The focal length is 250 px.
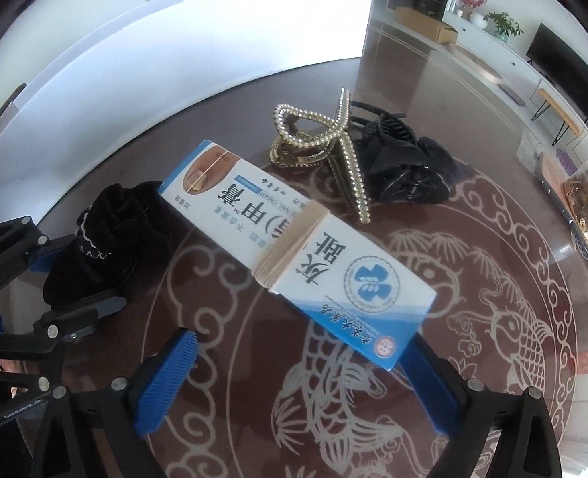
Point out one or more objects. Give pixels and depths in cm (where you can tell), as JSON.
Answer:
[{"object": "glass-topped table", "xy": [491, 266]}, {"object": "blue-and-white nail cream box", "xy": [291, 250], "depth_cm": 10.2}]

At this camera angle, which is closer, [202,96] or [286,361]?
[286,361]

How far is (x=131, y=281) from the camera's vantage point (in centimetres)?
12.2

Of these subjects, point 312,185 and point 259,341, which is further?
point 312,185

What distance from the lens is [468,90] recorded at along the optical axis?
8.50 inches

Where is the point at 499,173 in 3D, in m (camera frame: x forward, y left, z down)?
(0.156, -0.179, -0.063)

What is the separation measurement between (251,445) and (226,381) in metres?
0.036

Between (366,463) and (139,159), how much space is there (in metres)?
0.251

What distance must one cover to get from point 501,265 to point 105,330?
25.9cm

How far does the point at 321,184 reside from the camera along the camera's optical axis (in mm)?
146

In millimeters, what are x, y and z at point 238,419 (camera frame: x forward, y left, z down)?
(94, 27, 86)

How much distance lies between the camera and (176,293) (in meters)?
0.120

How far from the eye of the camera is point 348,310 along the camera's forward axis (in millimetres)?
93

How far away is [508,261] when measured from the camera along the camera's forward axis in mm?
124

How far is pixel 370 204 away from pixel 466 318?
8.9 cm

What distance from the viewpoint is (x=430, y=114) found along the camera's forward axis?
0.182 meters

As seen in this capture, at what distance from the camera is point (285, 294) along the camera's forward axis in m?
0.096

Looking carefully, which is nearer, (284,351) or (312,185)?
(284,351)
